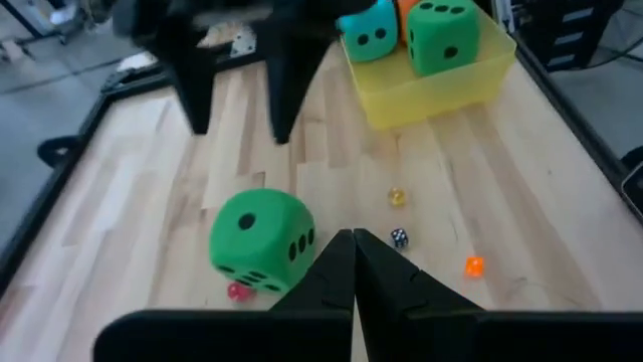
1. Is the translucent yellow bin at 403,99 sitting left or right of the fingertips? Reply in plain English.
The translucent yellow bin at 403,99 lies to the gripper's right.
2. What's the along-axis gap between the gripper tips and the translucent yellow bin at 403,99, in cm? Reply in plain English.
The gripper's remaining advance to be level with the translucent yellow bin at 403,99 is 31.0 cm.
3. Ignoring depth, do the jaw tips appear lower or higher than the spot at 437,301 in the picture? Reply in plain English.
The jaw tips are higher in the picture.
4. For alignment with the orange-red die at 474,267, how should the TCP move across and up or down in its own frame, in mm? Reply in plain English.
To center the orange-red die at 474,267 on the tool axis, the gripper moves 123 mm to the right and 112 mm down.
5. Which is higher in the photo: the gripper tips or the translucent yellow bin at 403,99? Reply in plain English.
The translucent yellow bin at 403,99 is higher in the photo.
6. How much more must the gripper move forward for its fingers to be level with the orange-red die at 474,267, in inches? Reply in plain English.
In the pointing direction, the distance still to close between the jaws and the orange-red die at 474,267 is 5.9 in.
